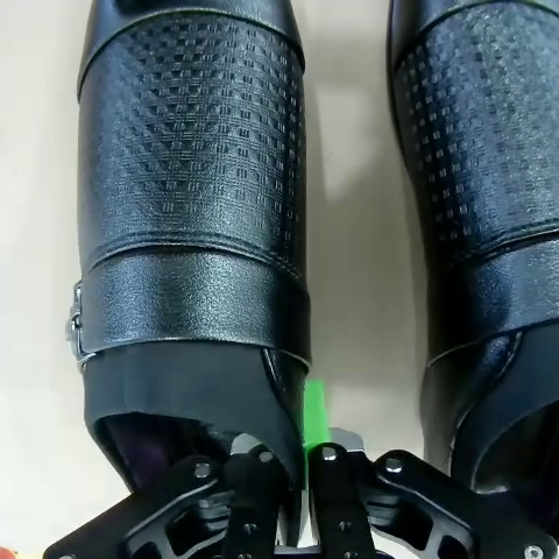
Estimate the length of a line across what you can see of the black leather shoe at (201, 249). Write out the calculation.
Real size ≈ 6.3 cm
Opposite edges: (80, 249), (304, 249)
Apparent size = 304 − 80 = 224 px
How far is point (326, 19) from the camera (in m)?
0.141
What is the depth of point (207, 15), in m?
0.105
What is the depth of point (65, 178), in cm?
16.8
